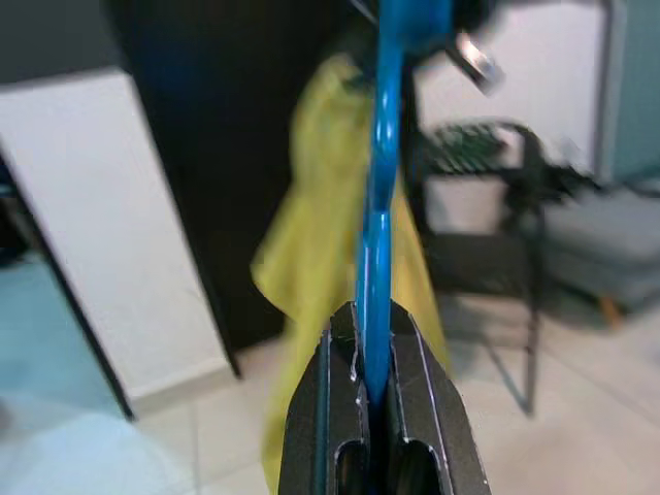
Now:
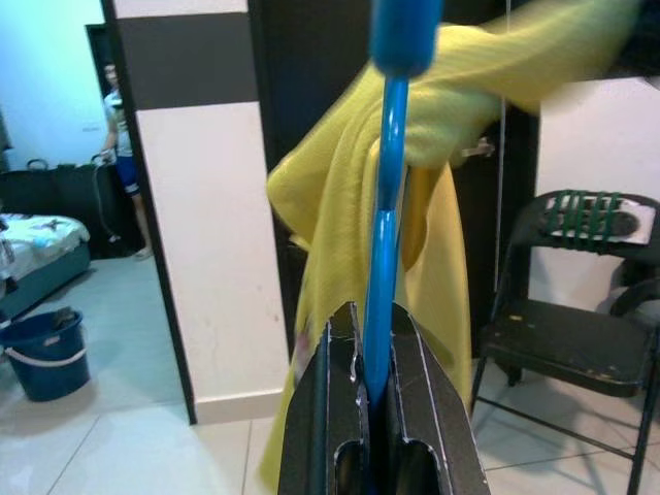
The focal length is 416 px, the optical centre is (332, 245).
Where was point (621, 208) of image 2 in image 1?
[495, 138]
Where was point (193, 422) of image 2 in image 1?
[130, 417]
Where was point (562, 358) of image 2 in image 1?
[464, 278]
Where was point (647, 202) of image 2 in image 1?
[515, 129]
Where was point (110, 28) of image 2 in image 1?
out of view
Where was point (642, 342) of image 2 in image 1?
[525, 252]
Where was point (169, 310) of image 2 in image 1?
[78, 312]
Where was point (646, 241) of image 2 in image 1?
[518, 164]
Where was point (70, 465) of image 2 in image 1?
out of view
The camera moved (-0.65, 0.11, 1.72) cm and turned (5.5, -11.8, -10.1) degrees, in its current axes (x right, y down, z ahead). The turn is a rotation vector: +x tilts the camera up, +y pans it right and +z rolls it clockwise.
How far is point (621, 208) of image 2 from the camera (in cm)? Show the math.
In image 1: (495, 138)
Lens distortion: small
Without the rotation = (495, 138) rotated by (-5.5, 11.8, 10.1) degrees = (615, 211)
Disparity in x = 615 - 621 = -6 px, too small to triangulate
Estimated depth ≈ 94.3 cm
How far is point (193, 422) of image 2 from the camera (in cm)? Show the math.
In image 1: (130, 417)
Lens distortion: small
Without the rotation = (130, 417) rotated by (-5.5, 11.8, 10.1) degrees = (193, 419)
Disparity in y = 419 - 422 = -3 px, too small to triangulate
Estimated depth ≈ 117.1 cm
